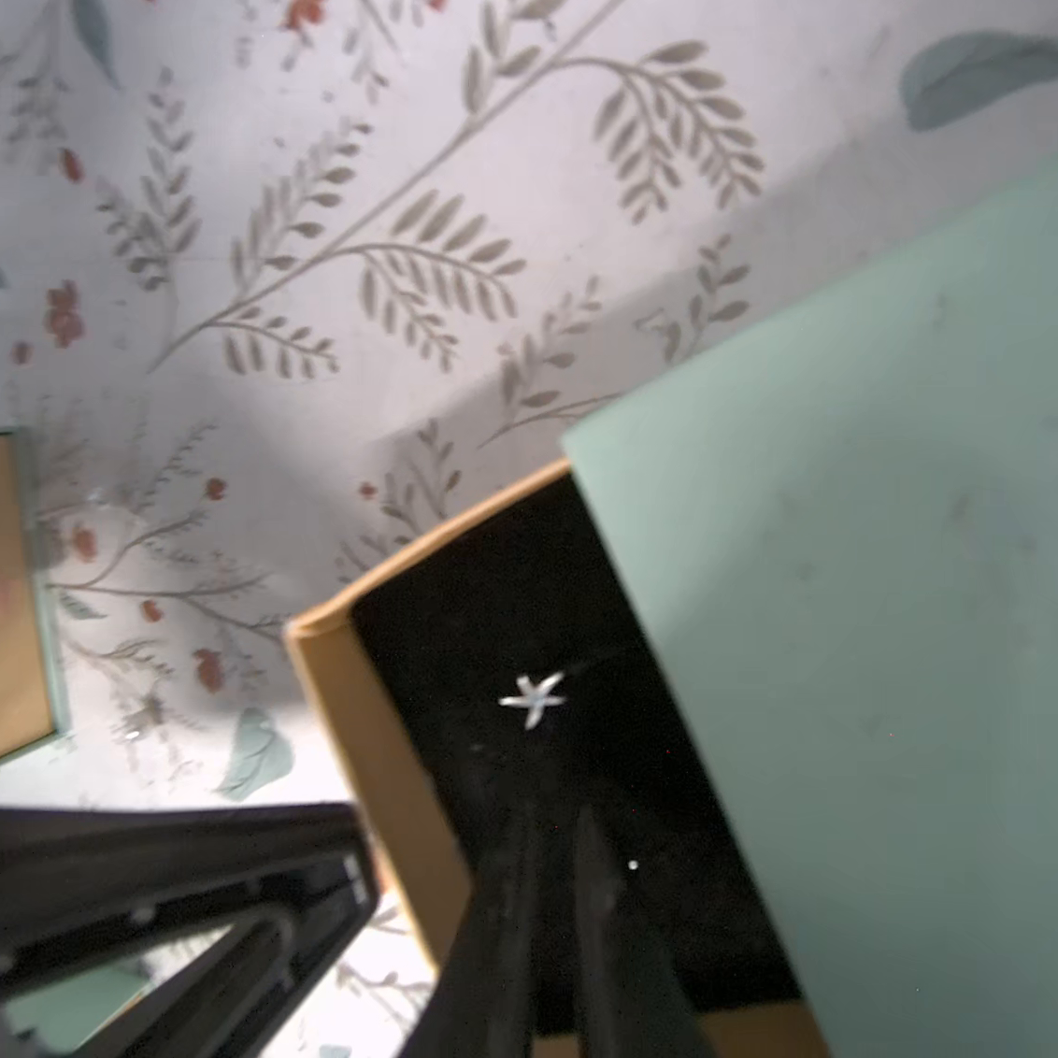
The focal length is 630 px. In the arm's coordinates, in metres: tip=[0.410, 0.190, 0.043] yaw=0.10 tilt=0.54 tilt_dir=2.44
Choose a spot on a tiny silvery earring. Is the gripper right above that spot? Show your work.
Tiny silvery earring: at (535, 697)
Where the gripper would land: (613, 770)
Offset right in the image: about -0.015 m
Offset up in the image: about 0.011 m
Image right, in the arm's axes = (cos(yaw), sin(yaw)) = (cos(0.10), sin(0.10)) = (0.995, 0.100)
Image up, in the arm's axes = (-sin(yaw), cos(yaw)) = (-0.100, 0.995)
Move = offset right * image right + offset up * image up = -0.015 * (0.995, 0.100) + 0.011 * (-0.100, 0.995) = (-0.016, 0.009) m
Goal = tip + move = (0.410, 0.190) + (-0.016, 0.009) = (0.394, 0.199) m
Distance to move = sqrt((-0.016)^2 + 0.009^2) = 0.018 m
Lined up (within 0.02 m)? 0.018 < 0.02, so yes
